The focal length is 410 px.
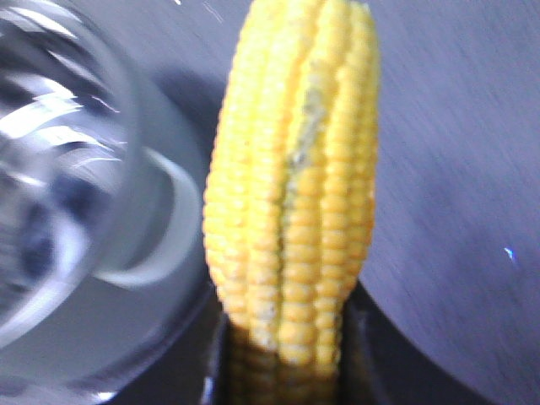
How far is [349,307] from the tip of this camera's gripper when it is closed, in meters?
0.040

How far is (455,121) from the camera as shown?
1.117ft

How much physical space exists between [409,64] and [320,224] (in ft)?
1.094

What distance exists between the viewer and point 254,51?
8.5 cm

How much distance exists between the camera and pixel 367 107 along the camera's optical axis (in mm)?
83

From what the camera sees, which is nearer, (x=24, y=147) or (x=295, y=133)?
(x=295, y=133)

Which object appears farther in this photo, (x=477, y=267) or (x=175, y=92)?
(x=175, y=92)

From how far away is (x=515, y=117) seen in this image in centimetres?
33.1

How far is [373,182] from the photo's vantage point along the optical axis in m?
0.086

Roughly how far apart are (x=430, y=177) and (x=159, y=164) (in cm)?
21.0

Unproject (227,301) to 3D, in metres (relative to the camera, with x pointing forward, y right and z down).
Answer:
(0.083, -0.009, 0.022)

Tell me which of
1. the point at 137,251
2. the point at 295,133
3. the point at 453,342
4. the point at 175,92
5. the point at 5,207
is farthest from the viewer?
the point at 175,92

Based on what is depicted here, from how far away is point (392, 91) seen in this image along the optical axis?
363 millimetres

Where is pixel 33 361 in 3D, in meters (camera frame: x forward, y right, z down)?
(0.220, -0.127, 0.089)

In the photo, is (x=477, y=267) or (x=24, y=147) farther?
(x=24, y=147)

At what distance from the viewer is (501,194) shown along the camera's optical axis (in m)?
0.311

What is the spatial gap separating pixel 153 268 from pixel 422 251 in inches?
7.71

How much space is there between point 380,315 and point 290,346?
0.059 ft

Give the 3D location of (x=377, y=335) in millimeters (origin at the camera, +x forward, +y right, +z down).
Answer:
(73, 18, 25)

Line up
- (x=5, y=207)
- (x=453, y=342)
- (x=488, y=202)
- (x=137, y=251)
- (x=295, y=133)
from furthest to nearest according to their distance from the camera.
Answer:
(x=5, y=207)
(x=488, y=202)
(x=453, y=342)
(x=137, y=251)
(x=295, y=133)

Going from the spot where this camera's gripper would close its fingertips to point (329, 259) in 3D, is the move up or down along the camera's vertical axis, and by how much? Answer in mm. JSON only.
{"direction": "up", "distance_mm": 19}

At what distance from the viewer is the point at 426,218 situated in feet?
1.034

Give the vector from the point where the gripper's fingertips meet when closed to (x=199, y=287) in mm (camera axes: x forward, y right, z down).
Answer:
(195, -56, 39)

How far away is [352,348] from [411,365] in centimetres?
1.1

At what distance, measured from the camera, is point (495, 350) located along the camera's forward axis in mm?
274

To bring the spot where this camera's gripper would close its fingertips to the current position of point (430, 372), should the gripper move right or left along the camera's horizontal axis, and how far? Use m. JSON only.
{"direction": "right", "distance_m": 0.024}

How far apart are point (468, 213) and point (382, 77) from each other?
14.2cm
